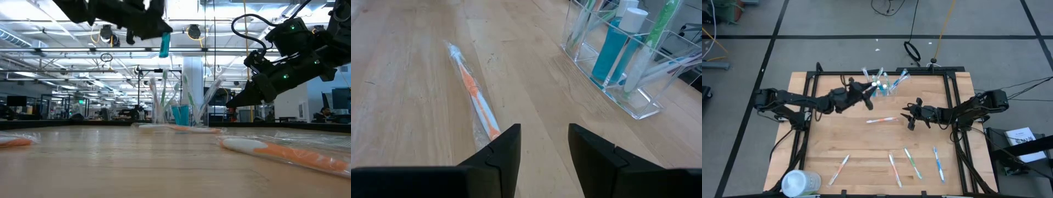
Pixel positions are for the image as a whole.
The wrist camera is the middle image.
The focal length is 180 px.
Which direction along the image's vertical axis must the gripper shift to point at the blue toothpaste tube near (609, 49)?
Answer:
Up.
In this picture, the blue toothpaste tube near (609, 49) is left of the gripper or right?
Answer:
Right.
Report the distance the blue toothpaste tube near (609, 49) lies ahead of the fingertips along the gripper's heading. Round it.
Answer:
Approx. 5 inches.
